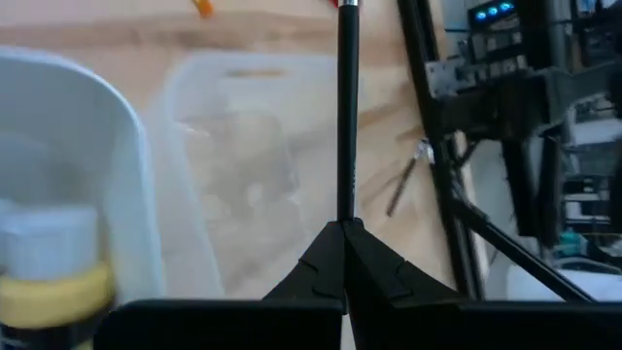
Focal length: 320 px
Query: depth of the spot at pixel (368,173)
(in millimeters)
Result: 356 millimeters
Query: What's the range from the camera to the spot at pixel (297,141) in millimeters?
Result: 274 millimeters
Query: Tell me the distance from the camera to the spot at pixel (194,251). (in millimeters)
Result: 197 millimeters
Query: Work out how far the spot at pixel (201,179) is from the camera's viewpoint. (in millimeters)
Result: 205 millimeters
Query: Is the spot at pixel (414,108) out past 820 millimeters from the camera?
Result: no
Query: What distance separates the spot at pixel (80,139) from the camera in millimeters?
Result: 107 millimeters
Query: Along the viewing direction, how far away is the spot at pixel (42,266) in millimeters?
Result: 112 millimeters
